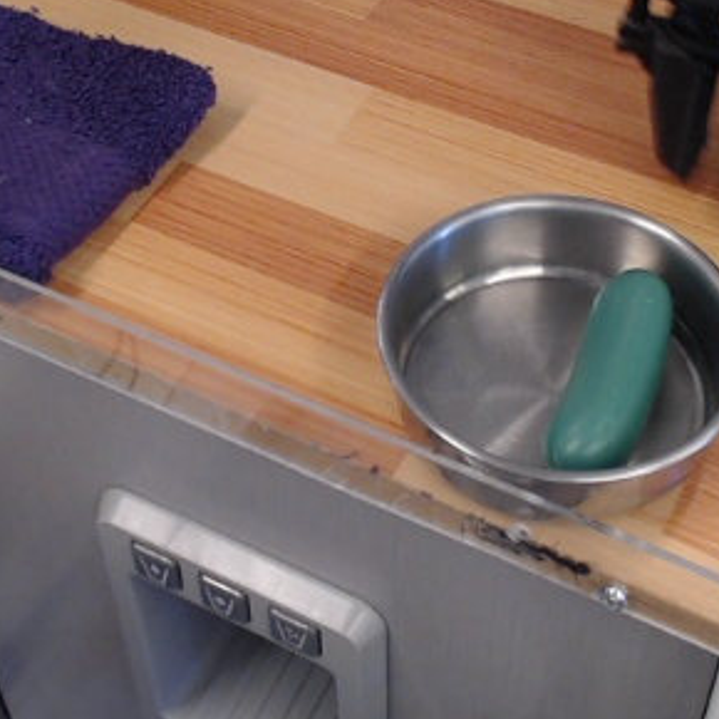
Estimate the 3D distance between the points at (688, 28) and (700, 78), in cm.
1.5
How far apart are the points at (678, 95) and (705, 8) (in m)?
0.027
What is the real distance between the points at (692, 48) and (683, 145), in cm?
3.7
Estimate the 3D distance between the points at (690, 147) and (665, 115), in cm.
1.8
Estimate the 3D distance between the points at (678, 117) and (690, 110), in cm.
0.5
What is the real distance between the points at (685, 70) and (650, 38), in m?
0.017
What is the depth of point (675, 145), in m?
0.469
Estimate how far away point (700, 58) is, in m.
0.444
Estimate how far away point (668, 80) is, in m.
0.453
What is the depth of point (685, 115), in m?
0.459
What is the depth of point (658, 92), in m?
0.458
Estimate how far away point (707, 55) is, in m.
0.448
